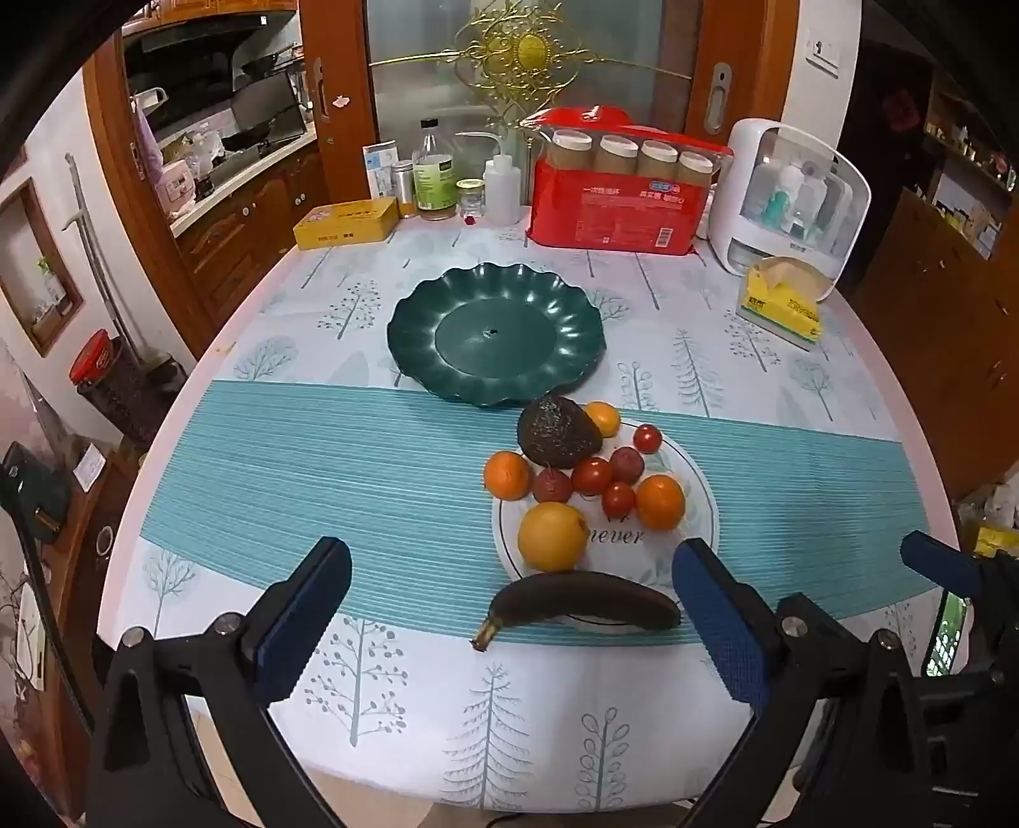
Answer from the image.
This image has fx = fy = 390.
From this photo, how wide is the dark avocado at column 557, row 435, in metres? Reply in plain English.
I'd put it at 0.060m.

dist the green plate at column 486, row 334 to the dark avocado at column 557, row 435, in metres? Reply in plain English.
I get 0.180m.

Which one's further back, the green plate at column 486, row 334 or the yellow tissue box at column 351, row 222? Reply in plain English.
Farther: the yellow tissue box

